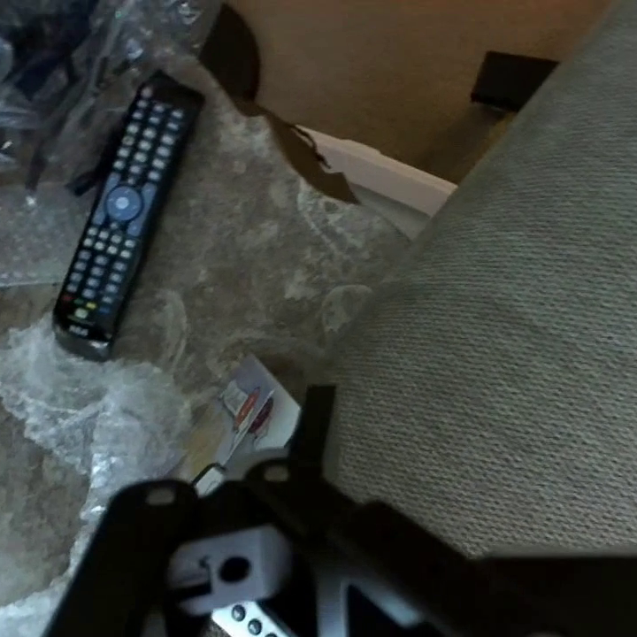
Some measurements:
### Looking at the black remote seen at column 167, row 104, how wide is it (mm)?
~45 millimeters

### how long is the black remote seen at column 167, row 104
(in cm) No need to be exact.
~21 centimeters

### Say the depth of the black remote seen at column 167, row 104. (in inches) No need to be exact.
~19 inches

